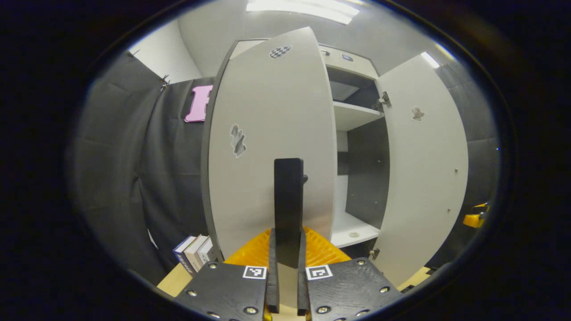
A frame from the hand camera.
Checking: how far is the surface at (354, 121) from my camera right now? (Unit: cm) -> 45.7 centimetres or so.
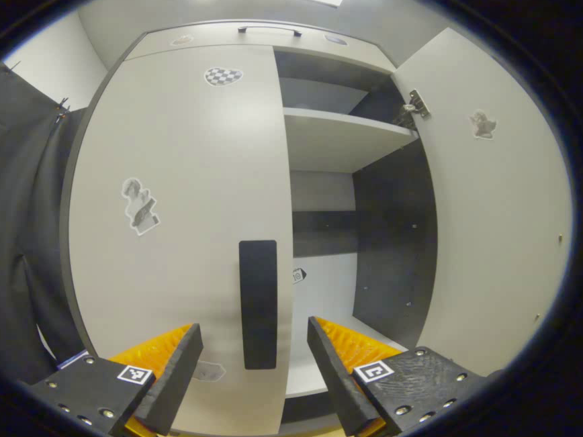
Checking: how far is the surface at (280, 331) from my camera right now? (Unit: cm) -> 19.5 centimetres or so.
